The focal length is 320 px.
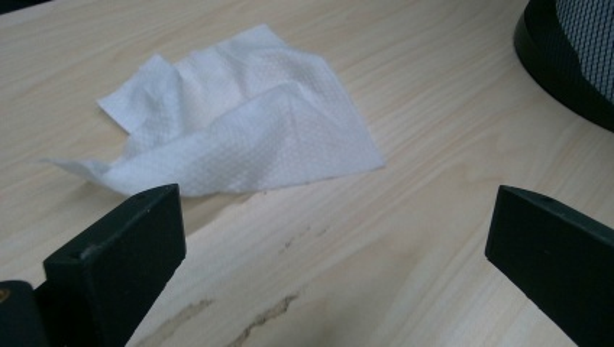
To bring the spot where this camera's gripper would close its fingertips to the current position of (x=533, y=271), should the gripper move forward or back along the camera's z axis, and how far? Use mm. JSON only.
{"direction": "back", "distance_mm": 39}

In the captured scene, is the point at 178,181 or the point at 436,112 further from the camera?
the point at 436,112

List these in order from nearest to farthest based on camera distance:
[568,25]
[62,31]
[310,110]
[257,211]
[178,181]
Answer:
[178,181], [257,211], [310,110], [568,25], [62,31]

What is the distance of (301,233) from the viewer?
168mm

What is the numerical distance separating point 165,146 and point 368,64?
6.58 inches

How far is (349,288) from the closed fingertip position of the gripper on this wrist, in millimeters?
64

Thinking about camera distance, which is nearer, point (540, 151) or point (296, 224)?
point (296, 224)

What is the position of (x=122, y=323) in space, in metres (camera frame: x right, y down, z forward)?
(-0.037, 0.030, 0.062)

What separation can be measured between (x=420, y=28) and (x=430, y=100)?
93 millimetres

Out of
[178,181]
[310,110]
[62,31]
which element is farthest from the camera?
[62,31]

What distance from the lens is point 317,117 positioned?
0.660ft

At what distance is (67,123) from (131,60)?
70mm

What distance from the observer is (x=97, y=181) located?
0.146m

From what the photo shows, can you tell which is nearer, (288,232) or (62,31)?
(288,232)

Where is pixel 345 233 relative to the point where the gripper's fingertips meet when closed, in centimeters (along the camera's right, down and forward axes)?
(1.1, 2.5, 5.5)

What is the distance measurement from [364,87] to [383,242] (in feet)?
0.394

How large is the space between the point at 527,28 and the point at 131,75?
31.2 centimetres

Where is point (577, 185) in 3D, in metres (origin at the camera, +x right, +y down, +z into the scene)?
(0.166, 0.007, 0.191)

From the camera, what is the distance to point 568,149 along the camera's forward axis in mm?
207

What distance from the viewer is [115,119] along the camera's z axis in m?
0.202

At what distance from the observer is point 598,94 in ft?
0.703

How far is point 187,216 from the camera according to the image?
0.171 metres

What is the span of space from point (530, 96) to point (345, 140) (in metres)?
0.153

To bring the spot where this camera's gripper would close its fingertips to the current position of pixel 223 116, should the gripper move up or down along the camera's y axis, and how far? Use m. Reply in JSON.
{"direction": "up", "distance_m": 0.040}

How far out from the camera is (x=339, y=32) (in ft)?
0.885

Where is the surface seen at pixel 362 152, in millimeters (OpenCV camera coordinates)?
(35, -13, 198)

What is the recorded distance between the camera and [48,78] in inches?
8.95
